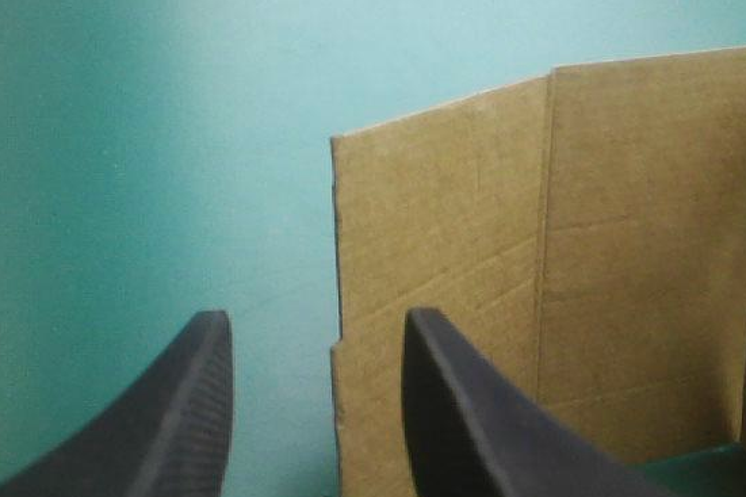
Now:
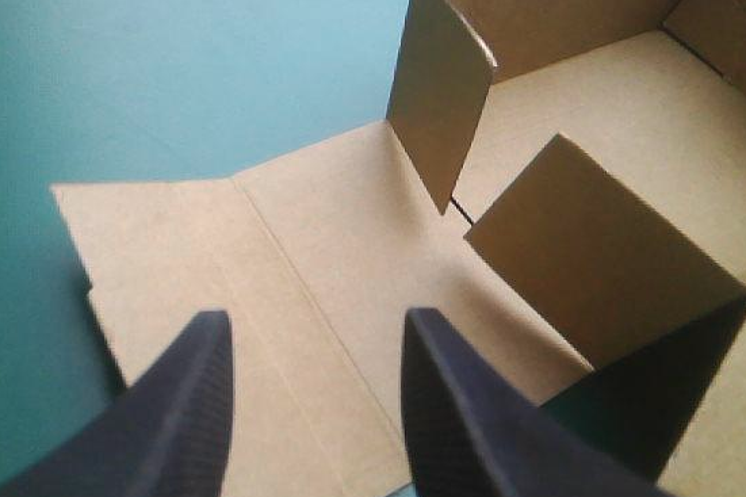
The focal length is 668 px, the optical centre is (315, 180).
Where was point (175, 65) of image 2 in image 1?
[359, 84]
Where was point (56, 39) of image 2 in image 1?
[256, 51]
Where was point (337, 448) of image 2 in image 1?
hidden
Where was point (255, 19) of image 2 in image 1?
[436, 49]
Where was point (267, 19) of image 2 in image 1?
[447, 50]
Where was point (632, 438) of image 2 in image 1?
out of view
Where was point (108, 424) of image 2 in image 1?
on the gripper
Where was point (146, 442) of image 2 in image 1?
on the gripper
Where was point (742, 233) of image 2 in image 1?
out of view
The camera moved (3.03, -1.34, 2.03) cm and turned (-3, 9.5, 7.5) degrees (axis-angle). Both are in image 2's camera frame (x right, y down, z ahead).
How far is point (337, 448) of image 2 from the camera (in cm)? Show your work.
Match in image 1: hidden, so can't triangulate
Depth by eye ≈ 26.3 cm
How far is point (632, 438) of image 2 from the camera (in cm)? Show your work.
Match in image 1: out of view, so can't triangulate
Depth by eye ≈ 28.4 cm
